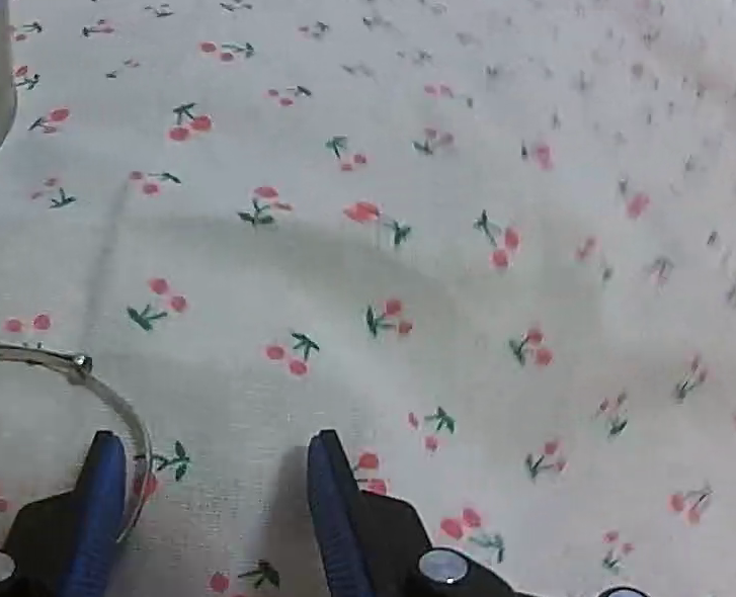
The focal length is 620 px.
Operator: Please report the distance between the lens and the point at (554, 334). Answer in m. A rough figure will do.
Robot: 0.17
Operator: I want to know how far the cherry-print bedsheet located at (416, 227) is from the camera. Answer in m. A rough figure will do.
Robot: 0.17
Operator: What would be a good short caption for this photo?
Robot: An open gripper above a white cherry-print cloth.
Operator: By how much does the camera's distance to the point at (280, 51) exceed its distance to the point at (489, 500), in m? A rough figure will do.
Robot: 0.07
Operator: How far does the point at (261, 229) lie from the point of view of this shot, in m? A rough figure will do.
Robot: 0.16
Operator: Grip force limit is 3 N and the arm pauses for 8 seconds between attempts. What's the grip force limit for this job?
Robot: 3 N
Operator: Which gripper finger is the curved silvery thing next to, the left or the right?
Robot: The left finger
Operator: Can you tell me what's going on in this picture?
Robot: A black gripper with blue-padded fingers is held over a white cloth printed with small red cherries and green leaves, with part of a thin, curved silvery object at the left.
